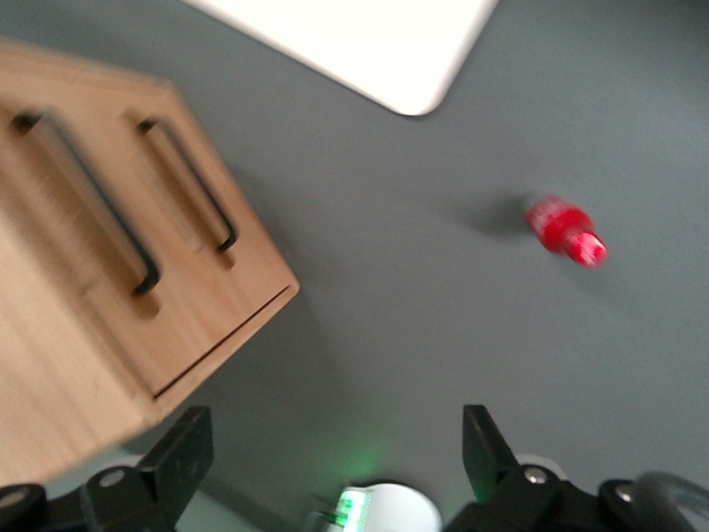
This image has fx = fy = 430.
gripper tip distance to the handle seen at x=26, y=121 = 36 cm.
